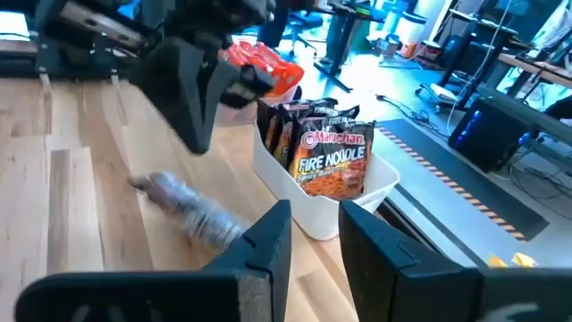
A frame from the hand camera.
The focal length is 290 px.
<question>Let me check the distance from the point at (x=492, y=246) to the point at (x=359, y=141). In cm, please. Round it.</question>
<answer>184 centimetres</answer>
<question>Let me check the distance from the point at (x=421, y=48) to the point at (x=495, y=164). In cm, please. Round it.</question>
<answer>331 centimetres</answer>
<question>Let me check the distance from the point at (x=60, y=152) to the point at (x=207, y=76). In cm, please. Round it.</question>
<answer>30 centimetres</answer>
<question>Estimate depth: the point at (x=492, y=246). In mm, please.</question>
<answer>1761 millimetres</answer>
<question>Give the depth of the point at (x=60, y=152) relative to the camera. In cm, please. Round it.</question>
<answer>39 centimetres</answer>
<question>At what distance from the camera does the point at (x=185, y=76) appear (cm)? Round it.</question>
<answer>21 centimetres</answer>
